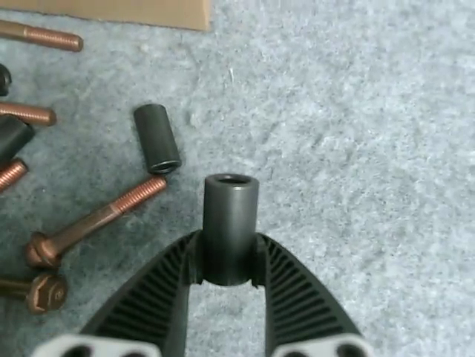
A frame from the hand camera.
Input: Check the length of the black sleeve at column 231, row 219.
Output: 4.0 cm.
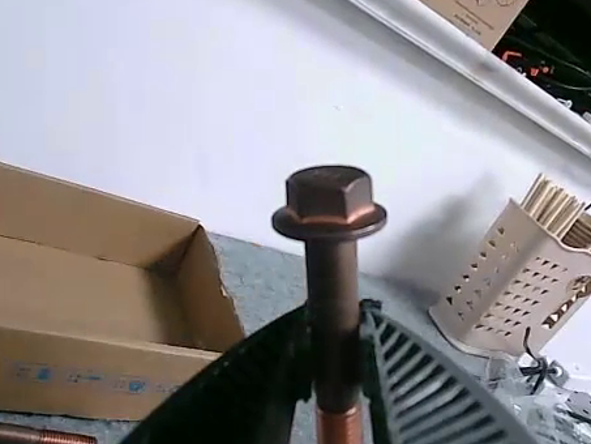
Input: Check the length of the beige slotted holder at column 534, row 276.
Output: 23.1 cm.
